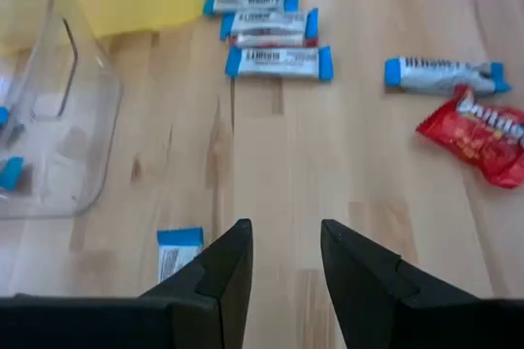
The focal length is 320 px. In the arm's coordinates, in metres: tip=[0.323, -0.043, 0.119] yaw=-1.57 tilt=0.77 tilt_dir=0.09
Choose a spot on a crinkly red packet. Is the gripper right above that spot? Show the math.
Crinkly red packet: at (499, 137)
Where the gripper would land: (290, 275)
Gap right in the image ≈ 0.155 m
Gap up in the image ≈ 0.091 m
Image right, in the arm's axes = (cos(yaw), sin(yaw)) = (cos(-1.57), sin(-1.57)) = (0.001, -1.000)
Image up, in the arm's axes = (-sin(yaw), cos(yaw)) = (1.000, 0.001)
Move = gap right * image right + gap up * image up = 0.155 * (0.001, -1.000) + 0.091 * (1.000, 0.001) = (0.091, -0.155) m
New position = tip + move = (0.323, -0.043) + (0.091, -0.155) = (0.414, -0.198) m
Distance to move = sqrt(0.091^2 + (-0.155)^2) = 0.180 m
Lined up (within 0.02 m)? 0.180 >= 0.02, so no
